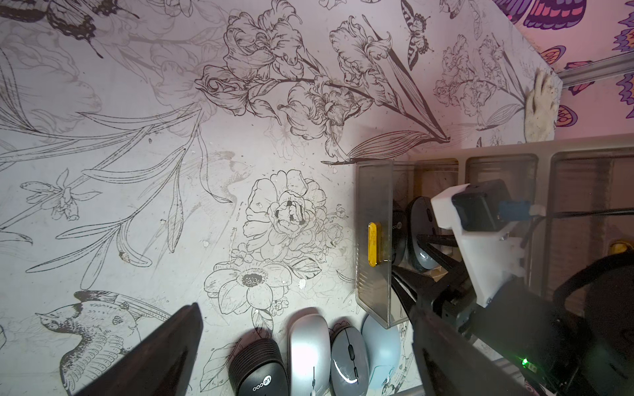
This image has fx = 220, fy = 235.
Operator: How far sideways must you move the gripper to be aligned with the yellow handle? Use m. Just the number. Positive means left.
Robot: -0.082
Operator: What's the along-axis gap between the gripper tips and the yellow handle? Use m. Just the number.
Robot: 0.156
